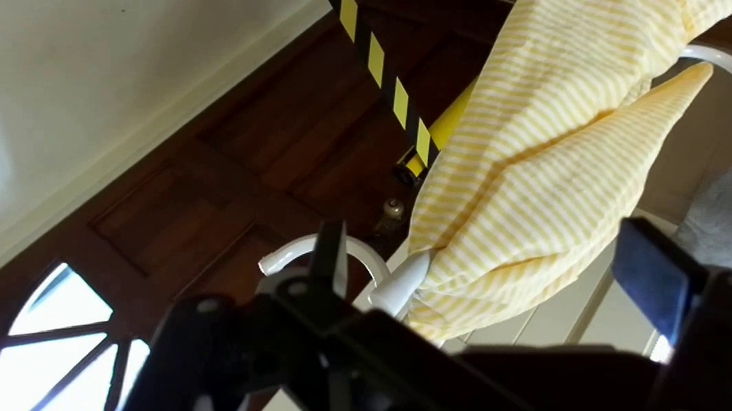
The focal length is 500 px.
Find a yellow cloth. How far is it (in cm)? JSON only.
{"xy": [530, 194], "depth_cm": 30.4}
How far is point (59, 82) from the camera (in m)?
1.331
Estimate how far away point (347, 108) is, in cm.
157.5
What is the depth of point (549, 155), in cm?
31.9
